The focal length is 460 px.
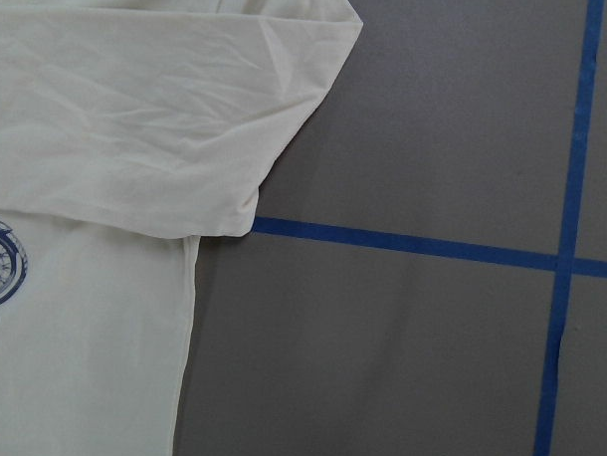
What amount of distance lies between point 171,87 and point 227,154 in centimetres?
5.8

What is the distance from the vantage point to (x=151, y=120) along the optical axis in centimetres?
28.0

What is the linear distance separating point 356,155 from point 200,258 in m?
0.115

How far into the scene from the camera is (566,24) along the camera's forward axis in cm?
28.4

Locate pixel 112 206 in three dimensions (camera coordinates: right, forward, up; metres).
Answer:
(-0.112, 0.270, 0.013)

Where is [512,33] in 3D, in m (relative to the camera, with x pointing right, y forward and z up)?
(0.130, 0.284, 0.121)

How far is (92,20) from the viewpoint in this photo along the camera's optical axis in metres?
0.285

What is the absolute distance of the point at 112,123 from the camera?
28.0 cm

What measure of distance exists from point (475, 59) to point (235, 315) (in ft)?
0.709

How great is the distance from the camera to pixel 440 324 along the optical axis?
0.278 meters

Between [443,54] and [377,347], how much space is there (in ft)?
0.607

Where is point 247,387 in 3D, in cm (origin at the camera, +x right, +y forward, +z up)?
(-3.4, 27.8, -9.7)

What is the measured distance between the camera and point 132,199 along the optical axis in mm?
270

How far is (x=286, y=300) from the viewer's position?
280 mm

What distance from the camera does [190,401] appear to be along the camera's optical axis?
27.8 cm

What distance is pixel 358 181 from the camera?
0.283 metres

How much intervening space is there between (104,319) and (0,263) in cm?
7.2

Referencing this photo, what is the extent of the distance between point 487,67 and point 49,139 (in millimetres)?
272
